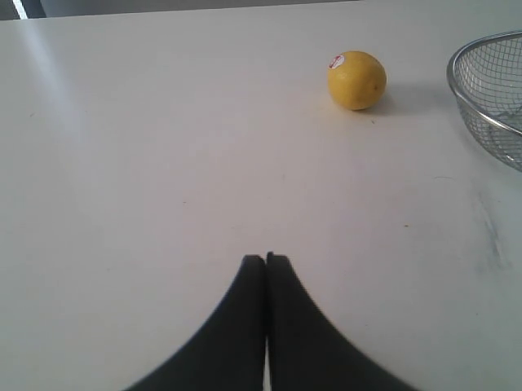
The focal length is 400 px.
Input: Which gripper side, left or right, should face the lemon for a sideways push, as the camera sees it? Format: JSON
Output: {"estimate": "right"}
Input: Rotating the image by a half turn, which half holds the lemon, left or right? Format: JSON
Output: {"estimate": "left"}
